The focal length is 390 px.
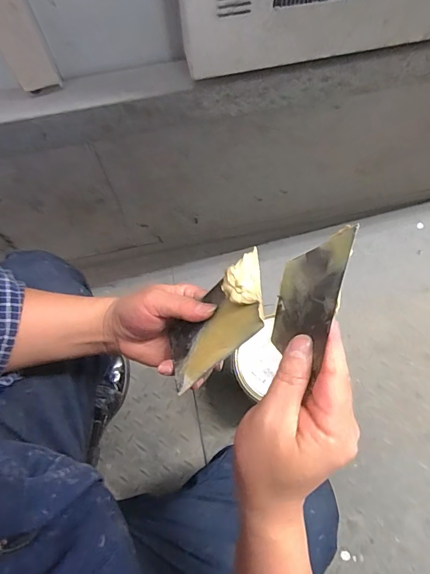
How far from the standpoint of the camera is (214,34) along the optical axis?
14.02 inches

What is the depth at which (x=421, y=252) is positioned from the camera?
31.98 inches

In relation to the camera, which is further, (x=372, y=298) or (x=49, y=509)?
(x=372, y=298)

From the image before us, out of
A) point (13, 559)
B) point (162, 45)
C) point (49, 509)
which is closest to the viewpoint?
point (13, 559)

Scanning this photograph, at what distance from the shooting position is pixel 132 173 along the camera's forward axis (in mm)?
590

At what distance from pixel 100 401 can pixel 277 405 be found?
0.604 meters

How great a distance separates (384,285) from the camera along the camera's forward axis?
2.585 feet

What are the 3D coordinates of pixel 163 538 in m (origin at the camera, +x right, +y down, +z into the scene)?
(-0.060, 0.295, 0.455)

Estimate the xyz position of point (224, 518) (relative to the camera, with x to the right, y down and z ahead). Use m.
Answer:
(0.011, 0.281, 0.469)

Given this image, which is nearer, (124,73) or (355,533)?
(124,73)

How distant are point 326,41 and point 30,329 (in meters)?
0.398

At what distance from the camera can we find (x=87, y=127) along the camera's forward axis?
17.01 inches

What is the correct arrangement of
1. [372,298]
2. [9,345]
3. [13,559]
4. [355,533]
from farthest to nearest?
[372,298]
[355,533]
[9,345]
[13,559]

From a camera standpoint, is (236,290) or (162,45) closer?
(236,290)

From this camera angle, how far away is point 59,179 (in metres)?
0.565

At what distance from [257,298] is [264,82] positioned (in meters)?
0.258

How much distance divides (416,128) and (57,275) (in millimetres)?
576

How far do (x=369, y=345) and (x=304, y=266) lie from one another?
56.4 centimetres

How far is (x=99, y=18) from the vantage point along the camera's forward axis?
37.4cm

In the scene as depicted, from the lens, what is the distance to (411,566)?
0.615m

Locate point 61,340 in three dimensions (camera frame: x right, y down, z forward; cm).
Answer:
(-15.0, 5.2, 37.6)

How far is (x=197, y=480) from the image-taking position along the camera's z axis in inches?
20.60

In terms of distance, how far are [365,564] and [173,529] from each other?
0.360m
